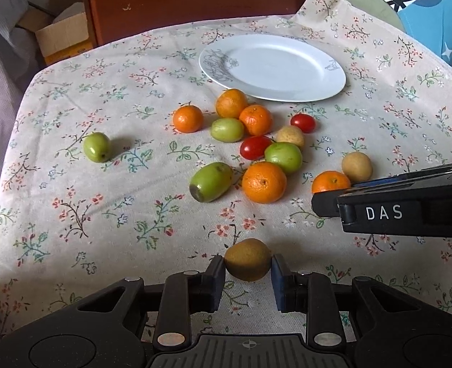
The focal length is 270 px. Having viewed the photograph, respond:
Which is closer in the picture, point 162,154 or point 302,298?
point 302,298

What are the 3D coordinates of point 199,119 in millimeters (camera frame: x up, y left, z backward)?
(63, 27, -258)

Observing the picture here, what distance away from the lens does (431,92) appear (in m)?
0.304

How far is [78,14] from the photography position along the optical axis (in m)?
0.432

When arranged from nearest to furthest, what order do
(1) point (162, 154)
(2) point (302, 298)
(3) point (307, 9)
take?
(2) point (302, 298) < (1) point (162, 154) < (3) point (307, 9)

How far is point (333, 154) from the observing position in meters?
0.253

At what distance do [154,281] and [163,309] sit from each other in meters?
0.107

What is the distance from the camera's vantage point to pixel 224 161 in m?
0.246

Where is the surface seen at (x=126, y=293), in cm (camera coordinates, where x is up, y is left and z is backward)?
(-3.8, 3.6, -8.4)

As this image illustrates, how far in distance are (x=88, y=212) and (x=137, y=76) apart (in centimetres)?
22.3

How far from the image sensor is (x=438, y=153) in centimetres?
26.1

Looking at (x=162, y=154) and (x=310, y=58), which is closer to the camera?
(x=162, y=154)

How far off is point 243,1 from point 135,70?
0.260 metres

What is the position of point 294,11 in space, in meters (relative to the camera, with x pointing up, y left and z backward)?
(0.374, -0.139, -0.478)

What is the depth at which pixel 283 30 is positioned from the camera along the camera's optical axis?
453mm

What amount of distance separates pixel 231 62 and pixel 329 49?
7.67 inches

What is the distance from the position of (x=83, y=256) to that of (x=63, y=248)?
2.2 centimetres

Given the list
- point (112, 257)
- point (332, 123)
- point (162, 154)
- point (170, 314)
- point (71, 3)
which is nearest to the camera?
point (170, 314)

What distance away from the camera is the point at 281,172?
0.206m

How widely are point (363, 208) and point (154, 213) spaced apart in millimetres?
157

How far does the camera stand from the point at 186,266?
18.4cm

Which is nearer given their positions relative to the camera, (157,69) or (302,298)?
(302,298)

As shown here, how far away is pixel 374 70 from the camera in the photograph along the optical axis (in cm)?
38.4
